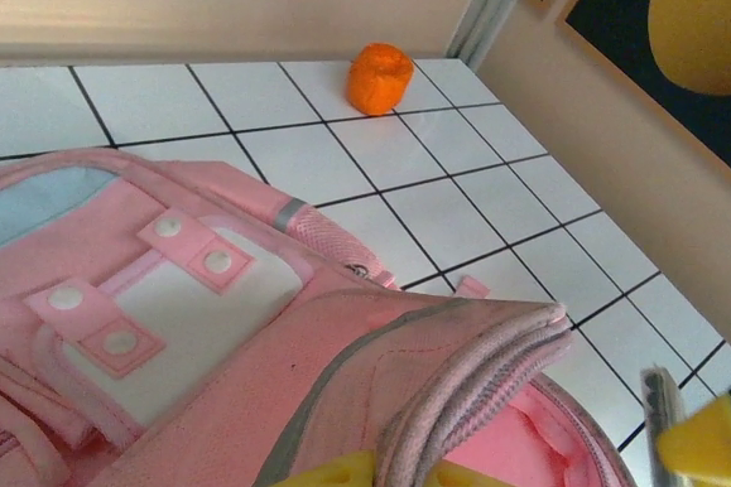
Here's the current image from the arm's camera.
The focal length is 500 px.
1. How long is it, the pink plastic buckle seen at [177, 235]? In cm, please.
5.4 centimeters
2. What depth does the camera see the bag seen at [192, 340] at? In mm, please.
223 millimeters
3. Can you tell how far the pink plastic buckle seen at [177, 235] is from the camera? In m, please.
0.253 meters
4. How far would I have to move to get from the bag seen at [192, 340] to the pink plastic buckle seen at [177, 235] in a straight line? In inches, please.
2.4 inches
